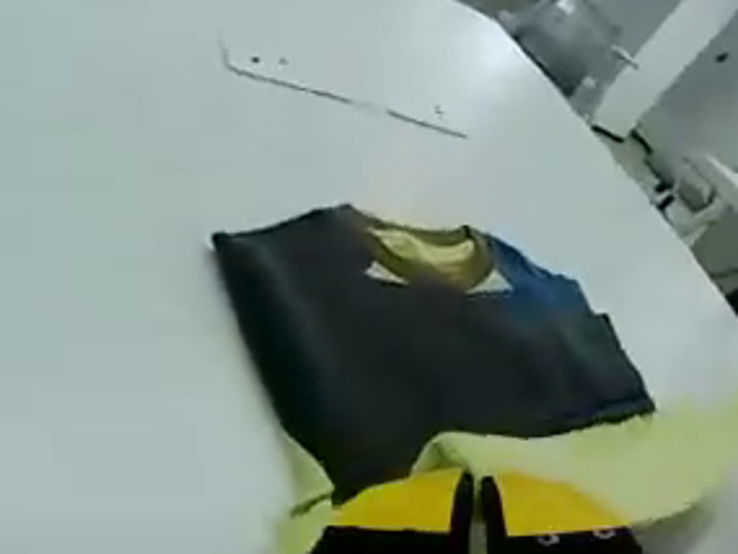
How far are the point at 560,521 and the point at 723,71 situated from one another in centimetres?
537.9

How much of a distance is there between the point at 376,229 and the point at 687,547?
326 mm

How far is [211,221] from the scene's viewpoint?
1.033ft

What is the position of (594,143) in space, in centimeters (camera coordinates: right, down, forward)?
(39.5, -23.7, 88.9)

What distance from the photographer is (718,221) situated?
218.6 centimetres

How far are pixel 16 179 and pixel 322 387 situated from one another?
20.2 cm

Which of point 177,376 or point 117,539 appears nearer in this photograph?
point 117,539

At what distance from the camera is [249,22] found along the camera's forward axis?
515 mm

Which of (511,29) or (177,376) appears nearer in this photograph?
(177,376)

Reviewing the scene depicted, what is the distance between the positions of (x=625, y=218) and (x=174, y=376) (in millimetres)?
658

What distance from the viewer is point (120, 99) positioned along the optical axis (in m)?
0.34

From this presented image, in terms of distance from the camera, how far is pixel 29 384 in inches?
7.72

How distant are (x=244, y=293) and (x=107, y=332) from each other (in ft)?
0.26

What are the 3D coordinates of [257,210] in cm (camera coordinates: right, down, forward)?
(-7.1, -4.1, 34.2)

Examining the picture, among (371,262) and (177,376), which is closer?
(177,376)

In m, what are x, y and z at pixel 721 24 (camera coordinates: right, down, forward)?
(2.915, -2.156, 3.562)

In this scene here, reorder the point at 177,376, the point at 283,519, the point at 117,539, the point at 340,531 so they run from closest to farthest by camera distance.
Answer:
1. the point at 340,531
2. the point at 117,539
3. the point at 283,519
4. the point at 177,376

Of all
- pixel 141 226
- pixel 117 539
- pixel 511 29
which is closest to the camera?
pixel 117 539

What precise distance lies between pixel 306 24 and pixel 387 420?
1.598ft

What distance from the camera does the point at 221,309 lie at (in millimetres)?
278

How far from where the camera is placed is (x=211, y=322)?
269 millimetres

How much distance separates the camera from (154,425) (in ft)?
0.71

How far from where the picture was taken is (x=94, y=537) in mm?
172
